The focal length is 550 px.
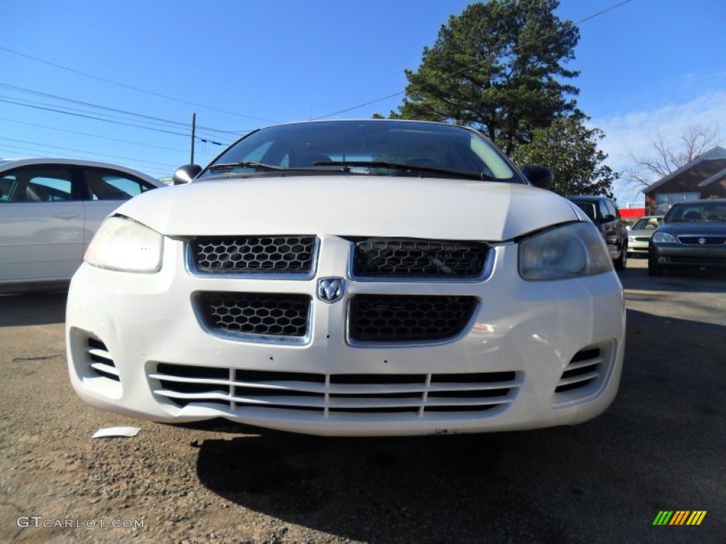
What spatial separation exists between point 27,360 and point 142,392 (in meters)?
2.39

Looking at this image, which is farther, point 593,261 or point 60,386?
point 60,386

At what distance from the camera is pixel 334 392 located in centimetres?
167

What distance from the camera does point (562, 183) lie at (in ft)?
76.1

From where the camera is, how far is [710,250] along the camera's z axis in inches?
364

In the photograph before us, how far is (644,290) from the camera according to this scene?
7859 mm

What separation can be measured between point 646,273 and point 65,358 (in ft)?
34.8

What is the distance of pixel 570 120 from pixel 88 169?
22109mm

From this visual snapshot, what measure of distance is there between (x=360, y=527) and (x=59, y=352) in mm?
3011

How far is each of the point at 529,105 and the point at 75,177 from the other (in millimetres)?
27783

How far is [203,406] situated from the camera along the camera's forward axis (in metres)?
1.74

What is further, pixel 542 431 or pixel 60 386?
pixel 60 386

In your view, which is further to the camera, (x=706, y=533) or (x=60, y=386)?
(x=60, y=386)

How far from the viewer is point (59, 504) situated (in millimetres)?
1864

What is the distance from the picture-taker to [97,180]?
19.9ft

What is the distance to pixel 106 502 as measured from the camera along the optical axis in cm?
188

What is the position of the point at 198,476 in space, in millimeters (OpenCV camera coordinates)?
(-625, 779, 2088)

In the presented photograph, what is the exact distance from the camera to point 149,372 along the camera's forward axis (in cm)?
177

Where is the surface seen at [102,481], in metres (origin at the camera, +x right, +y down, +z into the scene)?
(-0.97, 0.78, 2.03)

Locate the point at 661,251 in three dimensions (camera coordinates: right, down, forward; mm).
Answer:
(5258, -369, 9672)

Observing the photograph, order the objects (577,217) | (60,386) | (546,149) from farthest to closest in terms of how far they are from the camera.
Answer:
(546,149)
(60,386)
(577,217)

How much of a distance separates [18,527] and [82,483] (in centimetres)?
29

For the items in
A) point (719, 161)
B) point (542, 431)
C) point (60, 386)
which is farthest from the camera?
point (719, 161)
